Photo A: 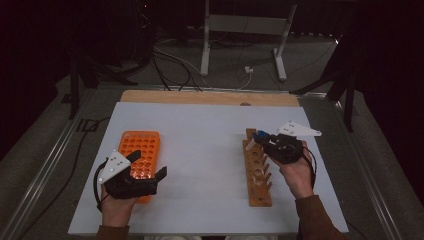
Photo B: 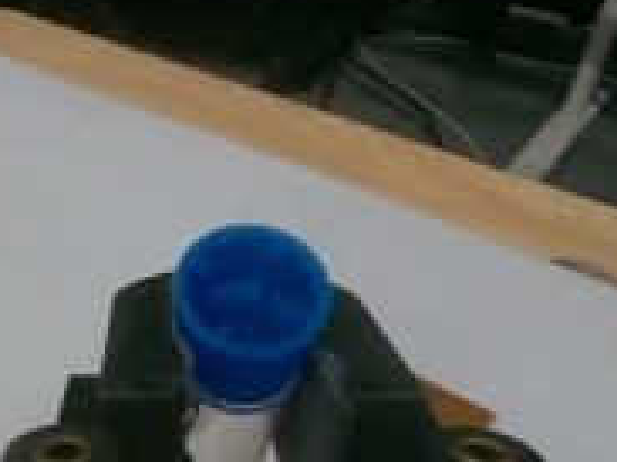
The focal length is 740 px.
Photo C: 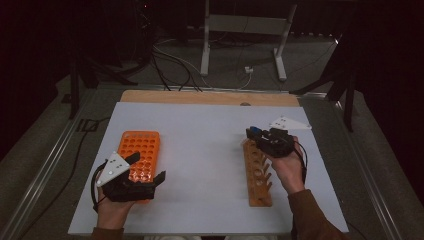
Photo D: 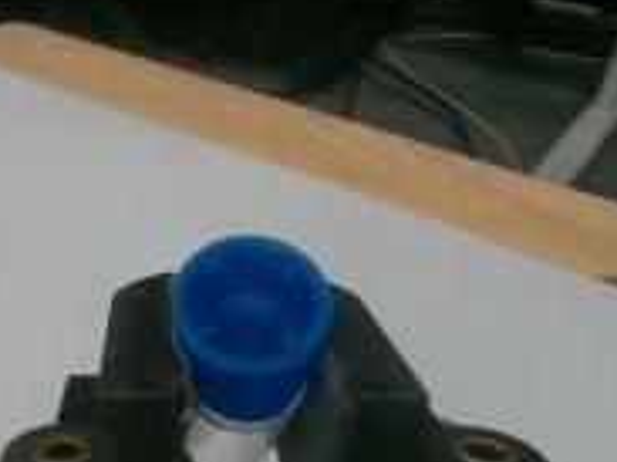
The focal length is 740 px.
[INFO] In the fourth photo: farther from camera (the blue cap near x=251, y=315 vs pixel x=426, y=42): pixel x=426, y=42
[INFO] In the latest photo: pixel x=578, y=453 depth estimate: 31 centimetres
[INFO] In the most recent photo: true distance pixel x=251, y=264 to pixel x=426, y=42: 199 centimetres
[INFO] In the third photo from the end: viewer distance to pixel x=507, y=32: 212 centimetres
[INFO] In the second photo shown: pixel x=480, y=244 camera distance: 42 centimetres
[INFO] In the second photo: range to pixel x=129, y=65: 58 centimetres
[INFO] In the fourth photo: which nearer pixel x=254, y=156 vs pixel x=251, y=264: pixel x=251, y=264
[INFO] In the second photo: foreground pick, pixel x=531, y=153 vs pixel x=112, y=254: pixel x=112, y=254
